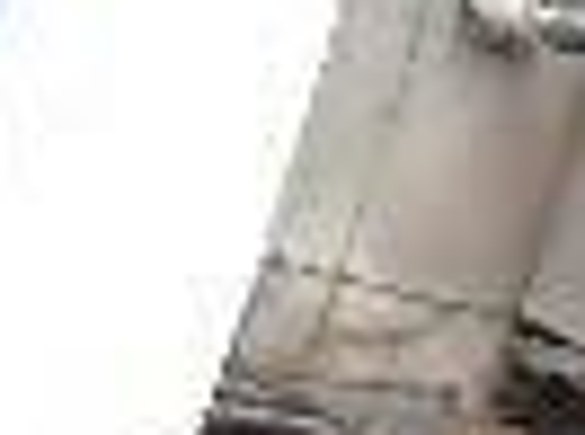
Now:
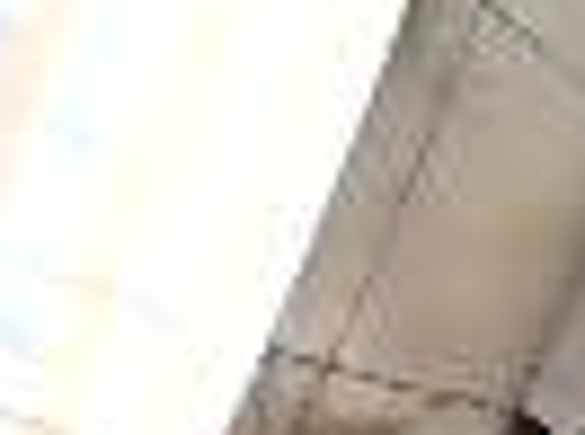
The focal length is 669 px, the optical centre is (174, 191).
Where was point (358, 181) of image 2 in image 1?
[339, 113]
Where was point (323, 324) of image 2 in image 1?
[327, 240]
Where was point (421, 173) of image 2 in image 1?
[403, 99]
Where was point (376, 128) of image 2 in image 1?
[360, 56]
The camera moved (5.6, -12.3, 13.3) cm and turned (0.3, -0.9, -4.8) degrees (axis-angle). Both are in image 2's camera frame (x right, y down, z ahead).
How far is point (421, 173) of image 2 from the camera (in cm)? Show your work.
Same point in image 1: (403, 99)
Lens distortion: too large to triangulate
Depth ≈ 127.4 cm
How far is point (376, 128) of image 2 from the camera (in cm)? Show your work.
Same point in image 1: (360, 56)
Lens distortion: too large to triangulate
Depth ≈ 121.6 cm
